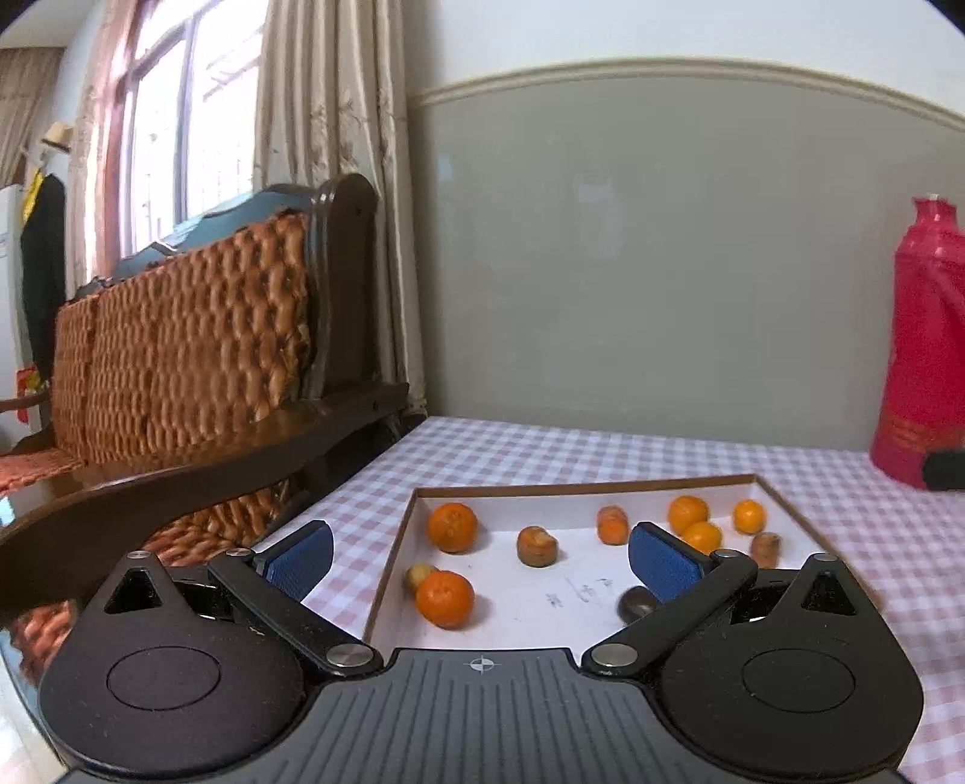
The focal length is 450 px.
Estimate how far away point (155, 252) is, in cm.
83.4
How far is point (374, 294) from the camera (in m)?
0.680
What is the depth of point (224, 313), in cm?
64.6
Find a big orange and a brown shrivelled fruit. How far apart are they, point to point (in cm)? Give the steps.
Big orange: pixel (453, 523), depth ≈ 36.1 cm
Brown shrivelled fruit: pixel (537, 548), depth ≈ 34.0 cm
Difference across the image ≈ 6.8 cm
Depth difference = 36.1 - 34.0 = 2.1 cm
Straight-line distance = √(difference across the image² + depth difference²) = √(6.8² + 2.1²) = 7.1 cm
